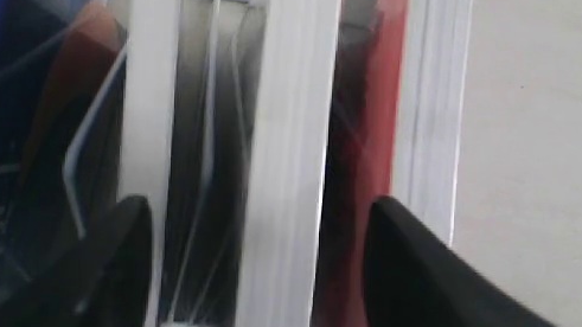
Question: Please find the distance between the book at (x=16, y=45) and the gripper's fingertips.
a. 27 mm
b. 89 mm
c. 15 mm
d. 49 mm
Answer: b

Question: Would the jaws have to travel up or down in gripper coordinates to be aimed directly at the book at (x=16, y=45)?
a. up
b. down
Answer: a

